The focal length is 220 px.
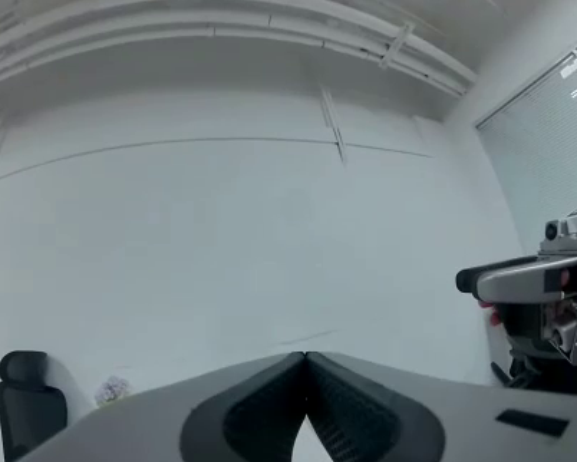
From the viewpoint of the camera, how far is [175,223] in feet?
3.015

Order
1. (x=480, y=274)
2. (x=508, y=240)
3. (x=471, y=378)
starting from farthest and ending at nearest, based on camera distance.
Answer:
1. (x=508, y=240)
2. (x=471, y=378)
3. (x=480, y=274)

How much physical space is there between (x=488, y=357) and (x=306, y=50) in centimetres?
292.2

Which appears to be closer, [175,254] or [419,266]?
[175,254]

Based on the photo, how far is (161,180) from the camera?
3.158ft

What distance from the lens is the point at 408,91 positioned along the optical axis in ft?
6.069

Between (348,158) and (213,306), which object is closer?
(213,306)

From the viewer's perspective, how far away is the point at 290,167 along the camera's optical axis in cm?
115.5

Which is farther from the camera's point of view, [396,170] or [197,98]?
[396,170]

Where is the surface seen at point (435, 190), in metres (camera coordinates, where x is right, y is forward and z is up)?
(1.096, 1.410, 0.324)

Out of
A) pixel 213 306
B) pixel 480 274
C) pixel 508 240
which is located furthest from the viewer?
pixel 508 240

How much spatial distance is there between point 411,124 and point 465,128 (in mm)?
595

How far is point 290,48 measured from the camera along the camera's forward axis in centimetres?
160.0

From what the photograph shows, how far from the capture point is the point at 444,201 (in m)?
1.396

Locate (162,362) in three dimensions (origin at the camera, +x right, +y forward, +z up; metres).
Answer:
(-0.515, 0.725, -0.517)

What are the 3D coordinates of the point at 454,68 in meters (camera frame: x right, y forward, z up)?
(1.340, 1.281, 1.401)

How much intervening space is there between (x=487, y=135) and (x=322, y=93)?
148.7 cm

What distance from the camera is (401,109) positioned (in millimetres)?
1664

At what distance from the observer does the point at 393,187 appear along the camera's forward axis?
130.0cm

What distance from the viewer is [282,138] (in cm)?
120.8

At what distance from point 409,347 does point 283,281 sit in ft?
2.556

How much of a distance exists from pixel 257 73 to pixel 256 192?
98.5 cm

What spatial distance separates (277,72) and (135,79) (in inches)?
38.62
